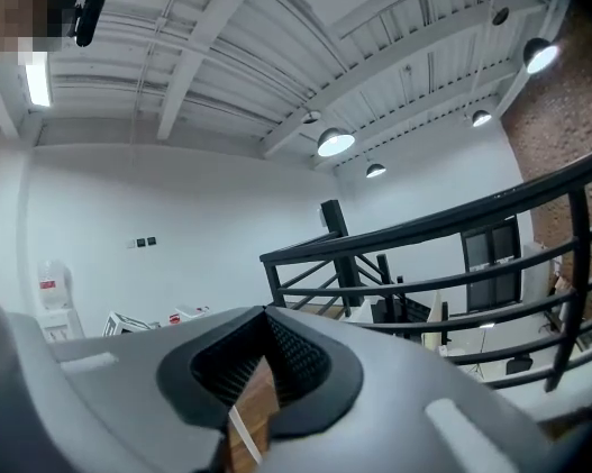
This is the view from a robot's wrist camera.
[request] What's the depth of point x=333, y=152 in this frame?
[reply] Approximately 221.5 cm.
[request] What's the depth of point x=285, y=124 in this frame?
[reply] Approximately 256.9 cm.
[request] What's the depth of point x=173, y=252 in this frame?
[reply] Approximately 166.6 cm.
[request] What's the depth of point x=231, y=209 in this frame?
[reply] Approximately 236.7 cm.
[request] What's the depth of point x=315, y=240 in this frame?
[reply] Approximately 147.1 cm.
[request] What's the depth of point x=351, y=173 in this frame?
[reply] Approximately 548.0 cm.
